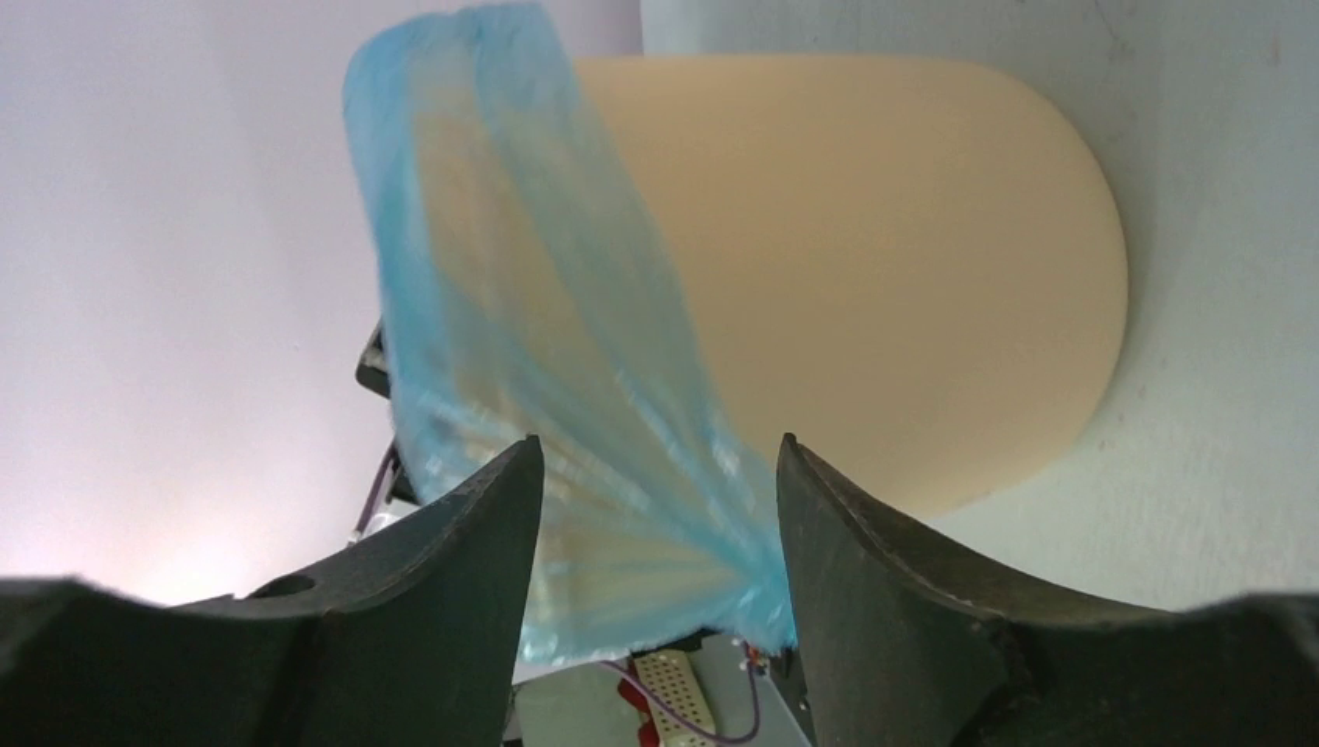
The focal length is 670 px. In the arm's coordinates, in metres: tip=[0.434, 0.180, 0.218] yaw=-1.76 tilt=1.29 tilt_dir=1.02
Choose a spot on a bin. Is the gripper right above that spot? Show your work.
Bin: pixel (887, 265)
Where the gripper would land: (1300, 328)
Offset right in the image ≈ -0.054 m
Offset up in the image ≈ 0.012 m
Image right, in the arm's axes = (cos(yaw), sin(yaw)) = (cos(-1.76), sin(-1.76)) = (-0.188, -0.982)
Image up, in the arm's axes = (-sin(yaw), cos(yaw)) = (0.982, -0.188)
Move = offset right × image right + offset up × image up = -0.054 × (-0.188, -0.982) + 0.012 × (0.982, -0.188) = (0.022, 0.051) m
New position = tip + move = (0.434, 0.180) + (0.022, 0.051) = (0.456, 0.231) m
Distance to move = √(0.022² + 0.051²) = 0.056 m
Lined up (within 0.02 m)? 0.056 ≥ 0.02, so no
